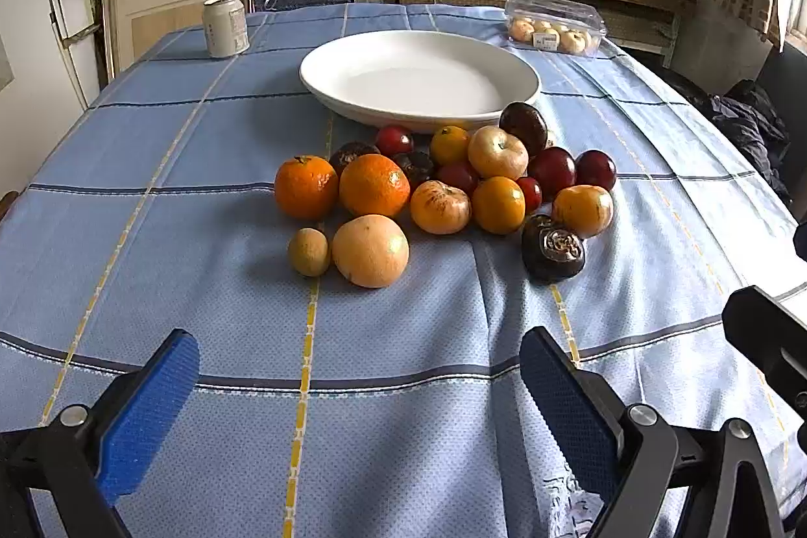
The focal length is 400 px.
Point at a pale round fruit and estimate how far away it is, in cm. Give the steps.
Pixel: (371, 246)
Edge pixels: (354, 218), (387, 285)
Size in pixels = sqrt((387 - 354)^2 + (285 - 218)^2) = 75 px
Real size: about 4.4 cm
Distance = focal length * real size / size in pixels = 400 * 4.4 / 75 = 23.5 cm
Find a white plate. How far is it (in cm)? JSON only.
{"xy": [421, 82], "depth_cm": 43.1}
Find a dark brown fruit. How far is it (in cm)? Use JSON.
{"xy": [519, 117], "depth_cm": 27.8}
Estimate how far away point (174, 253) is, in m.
0.26
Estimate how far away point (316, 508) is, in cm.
14.3
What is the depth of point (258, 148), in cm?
35.6
